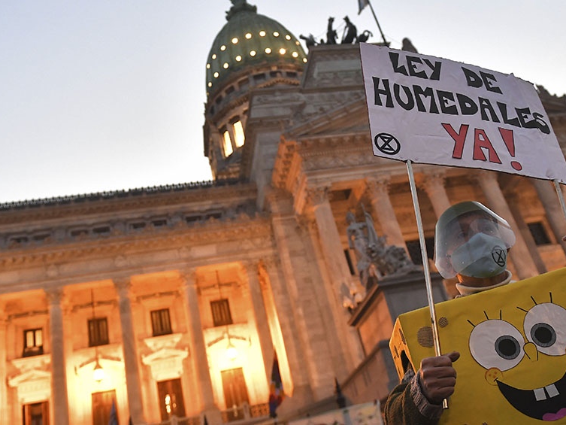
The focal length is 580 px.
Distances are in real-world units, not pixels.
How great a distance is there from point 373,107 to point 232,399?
28.6m

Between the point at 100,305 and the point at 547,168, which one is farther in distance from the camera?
the point at 100,305

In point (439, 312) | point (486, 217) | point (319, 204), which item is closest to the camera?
point (439, 312)

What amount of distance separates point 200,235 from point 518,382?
28555 millimetres

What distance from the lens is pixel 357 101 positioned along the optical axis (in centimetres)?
2830

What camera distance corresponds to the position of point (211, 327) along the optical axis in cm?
3225

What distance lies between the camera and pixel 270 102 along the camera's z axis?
35143 millimetres

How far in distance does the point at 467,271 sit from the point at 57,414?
26721 millimetres

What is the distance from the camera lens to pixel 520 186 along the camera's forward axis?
108 feet

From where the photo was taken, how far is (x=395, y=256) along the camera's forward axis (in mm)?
15214

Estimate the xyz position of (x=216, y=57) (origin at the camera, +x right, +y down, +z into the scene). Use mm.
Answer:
(-7076, -16465, 62645)

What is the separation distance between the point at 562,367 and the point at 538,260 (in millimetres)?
30128

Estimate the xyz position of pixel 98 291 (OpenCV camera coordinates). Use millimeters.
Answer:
(-9774, 4183, 31629)

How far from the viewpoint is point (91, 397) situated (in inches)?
1177

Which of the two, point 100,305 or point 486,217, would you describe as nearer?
point 486,217

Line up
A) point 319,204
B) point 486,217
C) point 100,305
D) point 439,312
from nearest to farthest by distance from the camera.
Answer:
point 439,312, point 486,217, point 319,204, point 100,305

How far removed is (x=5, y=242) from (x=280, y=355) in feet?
50.2

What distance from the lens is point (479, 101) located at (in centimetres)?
453

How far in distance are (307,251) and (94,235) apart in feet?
36.0

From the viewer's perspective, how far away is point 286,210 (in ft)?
101

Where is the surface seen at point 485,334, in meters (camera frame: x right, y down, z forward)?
(1.14, 0.69, 3.23)

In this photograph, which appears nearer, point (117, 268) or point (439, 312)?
point (439, 312)

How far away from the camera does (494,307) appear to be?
328cm
